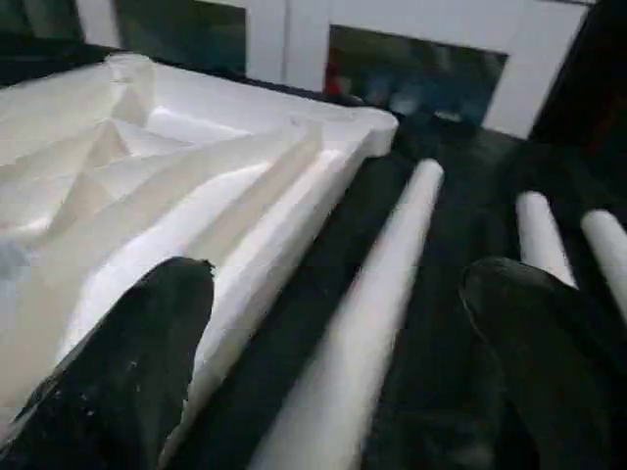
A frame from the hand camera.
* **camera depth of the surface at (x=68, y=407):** 5.4 centimeters.
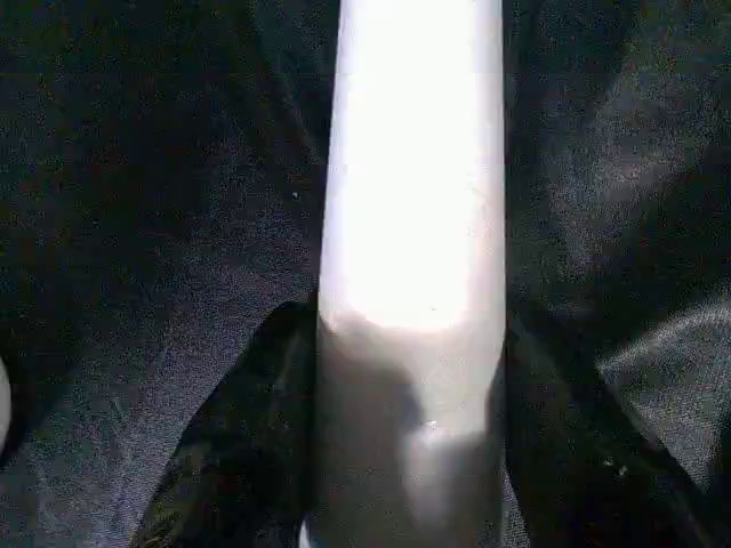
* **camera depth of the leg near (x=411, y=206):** 8.3 centimeters.
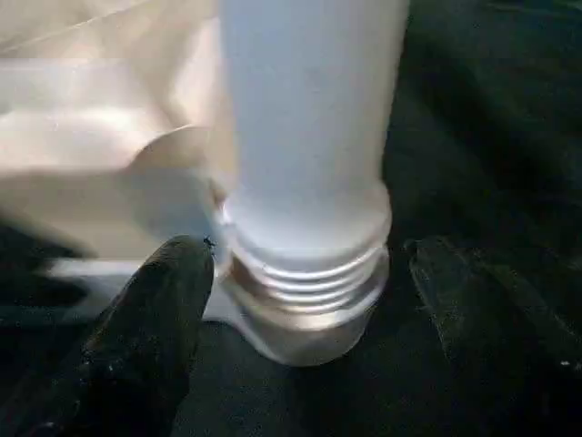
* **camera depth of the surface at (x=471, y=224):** 20.7 centimeters.
